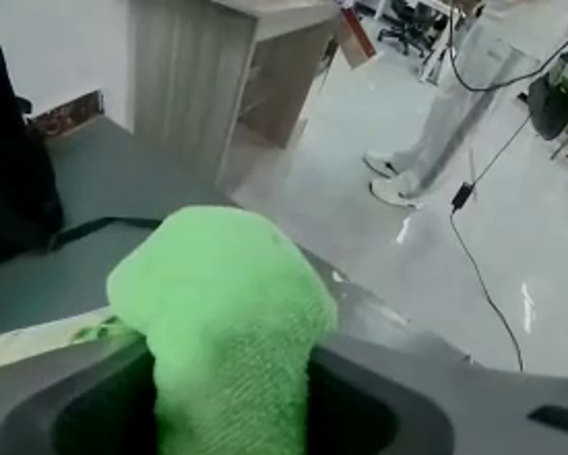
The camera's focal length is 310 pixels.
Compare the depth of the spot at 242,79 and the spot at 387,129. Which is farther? spot at 387,129
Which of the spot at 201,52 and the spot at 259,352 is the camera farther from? spot at 201,52
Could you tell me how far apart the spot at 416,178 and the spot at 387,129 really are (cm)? 75.1
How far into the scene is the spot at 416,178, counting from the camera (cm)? 135.4
